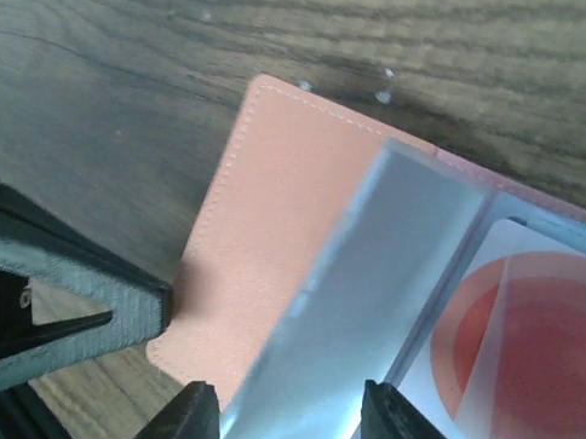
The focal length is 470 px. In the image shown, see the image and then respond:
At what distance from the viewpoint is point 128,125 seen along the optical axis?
23.4cm

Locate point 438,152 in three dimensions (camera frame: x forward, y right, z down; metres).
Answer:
(0.142, 0.043, -0.020)

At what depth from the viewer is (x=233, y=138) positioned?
0.15 meters

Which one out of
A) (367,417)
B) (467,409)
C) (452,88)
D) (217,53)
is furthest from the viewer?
(217,53)

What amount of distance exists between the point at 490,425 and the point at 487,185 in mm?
61

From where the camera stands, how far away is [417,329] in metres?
0.13

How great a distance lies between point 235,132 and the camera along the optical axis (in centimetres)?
14.8

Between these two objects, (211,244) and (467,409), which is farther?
(211,244)

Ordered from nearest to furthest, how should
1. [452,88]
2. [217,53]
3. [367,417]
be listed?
[367,417], [452,88], [217,53]

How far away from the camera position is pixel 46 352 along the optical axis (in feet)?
0.46

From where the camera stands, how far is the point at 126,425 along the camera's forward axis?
0.690 feet

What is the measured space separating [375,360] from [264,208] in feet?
0.18

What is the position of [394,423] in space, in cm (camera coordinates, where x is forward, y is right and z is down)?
(7.4, 1.6, 3.2)

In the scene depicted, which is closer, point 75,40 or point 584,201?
point 584,201

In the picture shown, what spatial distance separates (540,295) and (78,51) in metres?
0.27

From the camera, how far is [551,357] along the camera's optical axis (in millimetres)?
109

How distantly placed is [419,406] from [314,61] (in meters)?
0.12

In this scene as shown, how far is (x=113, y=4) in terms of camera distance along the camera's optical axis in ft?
0.84

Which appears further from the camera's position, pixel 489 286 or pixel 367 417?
pixel 489 286

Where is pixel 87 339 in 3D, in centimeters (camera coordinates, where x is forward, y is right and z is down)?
(14.1, -6.3, 3.7)

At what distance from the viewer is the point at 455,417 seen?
0.392 feet

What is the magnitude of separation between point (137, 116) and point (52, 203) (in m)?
0.08

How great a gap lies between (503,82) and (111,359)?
20.0 cm
